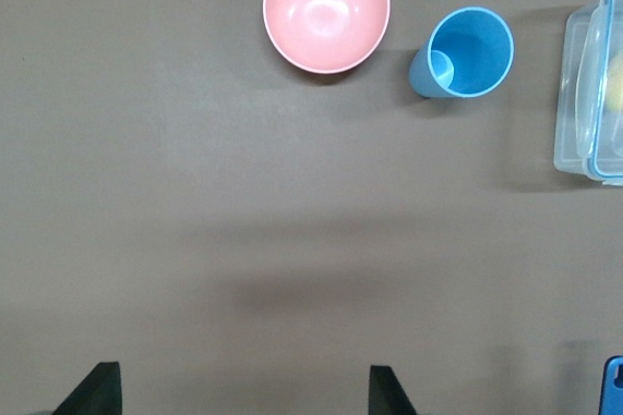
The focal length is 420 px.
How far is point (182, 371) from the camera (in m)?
0.568
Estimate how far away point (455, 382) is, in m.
0.570
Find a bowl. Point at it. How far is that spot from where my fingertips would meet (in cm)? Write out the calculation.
Where the fingertips would meet: at (248, 374), depth ≈ 16.4 cm
Bowl: at (325, 3), depth ≈ 48.4 cm
Forward = object depth - fingertip depth = 48.4 - 16.4 = 32.0 cm
Right of the fingertips ≈ 6.7 cm
Down from the fingertips ≈ -31.0 cm
Total distance = √(forward² + right² + down²) = √(32.0² + 6.7² + (-31.0)²) = 45.1 cm
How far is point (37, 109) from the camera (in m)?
0.516
